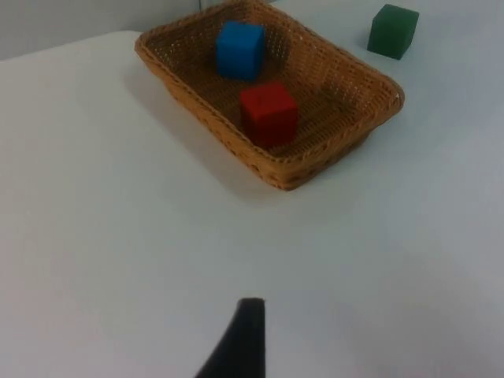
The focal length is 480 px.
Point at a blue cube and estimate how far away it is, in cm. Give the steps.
Location: (240, 49)
Edge pixels: (234, 79), (244, 23)
Size in the image = sqrt((244 - 234)^2 + (79 - 23)^2) = 57 px
Physical size ≈ 7.0 cm
Depth = focal length * physical size / size in the image = 480 * 7.0 / 57 = 58.9 cm
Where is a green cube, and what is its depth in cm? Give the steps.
Location: (393, 30)
Edge pixels: (371, 26), (412, 37)
Size in the image = sqrt((412 - 371)^2 + (37 - 26)^2) = 42 px
Physical size ≈ 5.9 cm
Depth = focal length * physical size / size in the image = 480 * 5.9 / 42 = 67.4 cm
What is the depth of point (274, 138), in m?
0.537
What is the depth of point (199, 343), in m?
0.407
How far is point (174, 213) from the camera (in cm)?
49.8
